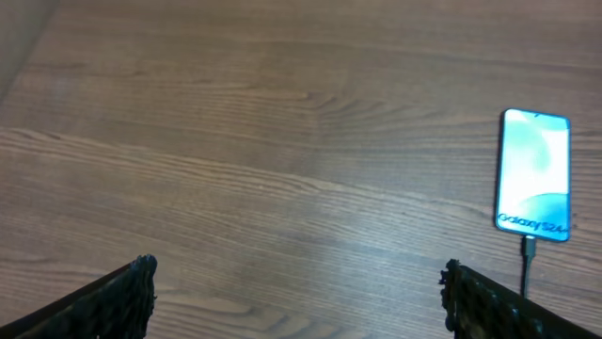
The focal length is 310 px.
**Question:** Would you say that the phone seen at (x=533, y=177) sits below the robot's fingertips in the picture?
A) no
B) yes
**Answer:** A) no

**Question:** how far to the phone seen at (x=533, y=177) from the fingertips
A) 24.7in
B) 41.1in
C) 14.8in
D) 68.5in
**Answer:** C) 14.8in

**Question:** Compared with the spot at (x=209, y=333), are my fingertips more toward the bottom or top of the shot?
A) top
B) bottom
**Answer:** A) top

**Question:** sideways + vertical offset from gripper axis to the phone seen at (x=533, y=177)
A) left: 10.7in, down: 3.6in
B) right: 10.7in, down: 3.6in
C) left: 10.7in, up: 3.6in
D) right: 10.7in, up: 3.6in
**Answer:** B) right: 10.7in, down: 3.6in

